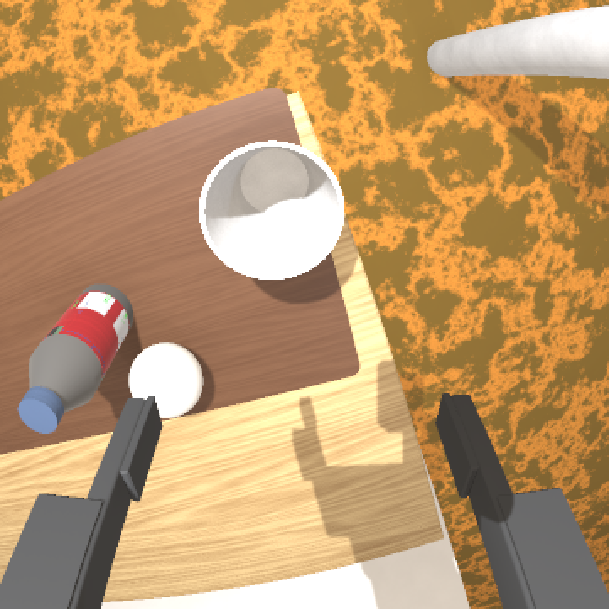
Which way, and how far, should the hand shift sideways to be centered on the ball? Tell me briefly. Maybe 10.5 centimetres left.
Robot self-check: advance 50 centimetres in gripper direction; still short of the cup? no
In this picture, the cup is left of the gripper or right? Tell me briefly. Going by the photo, left.
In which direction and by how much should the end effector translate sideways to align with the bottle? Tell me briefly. About 15.4 centimetres left, I think.
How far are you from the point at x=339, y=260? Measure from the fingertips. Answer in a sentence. That's about 27.3 centimetres.
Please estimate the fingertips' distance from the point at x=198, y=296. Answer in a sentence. The point at x=198, y=296 is 28.6 centimetres away.
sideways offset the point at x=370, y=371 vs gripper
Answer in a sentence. That's 7.1 centimetres right.
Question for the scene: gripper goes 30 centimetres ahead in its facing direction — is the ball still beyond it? no
